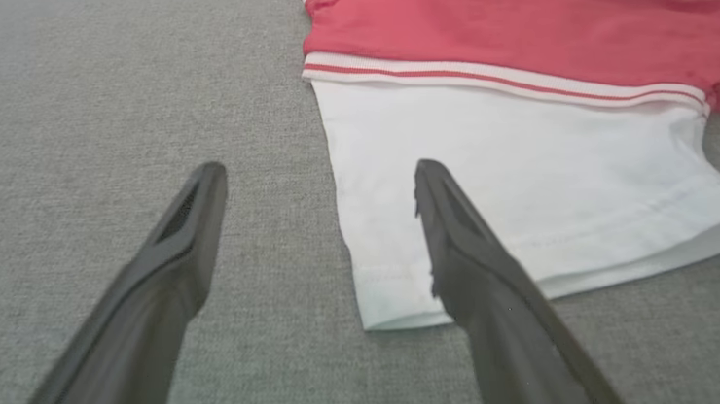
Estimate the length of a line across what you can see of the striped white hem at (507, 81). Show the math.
Actual size: about 16.3 cm
Edges: (304, 62), (706, 101)
Size in the image = sqrt((706 - 304)^2 + (101 - 62)^2) = 404 px
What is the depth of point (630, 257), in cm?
14.7
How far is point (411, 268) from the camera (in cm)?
14.7
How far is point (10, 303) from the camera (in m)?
0.154
